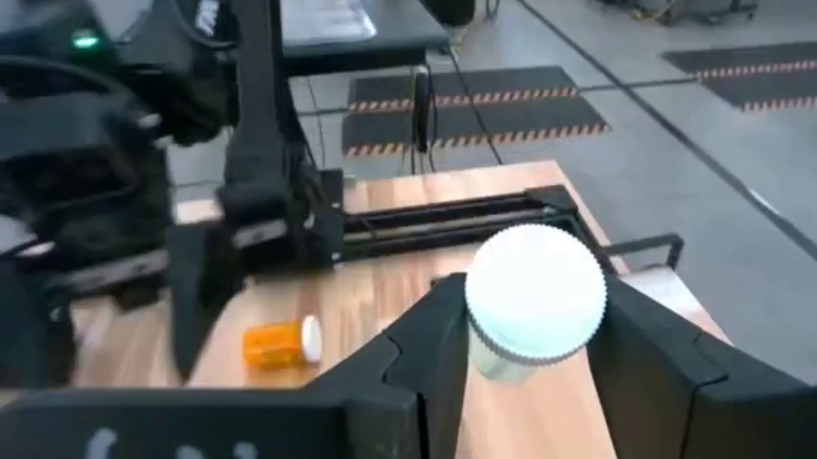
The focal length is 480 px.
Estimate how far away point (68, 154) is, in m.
0.212
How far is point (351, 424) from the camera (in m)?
0.040
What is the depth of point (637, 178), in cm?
221.6
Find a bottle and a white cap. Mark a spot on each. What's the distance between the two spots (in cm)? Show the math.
Bottle: at (281, 344), depth ≈ 47.1 cm
White cap: at (535, 289), depth ≈ 8.6 cm
Gap in the image plane ≈ 23.6 cm
Depth gap = 47.1 - 8.6 = 38.5 cm
Distance = √(gap in the image plane² + depth gap²) = √(23.6² + 38.5²) = 45.2 cm
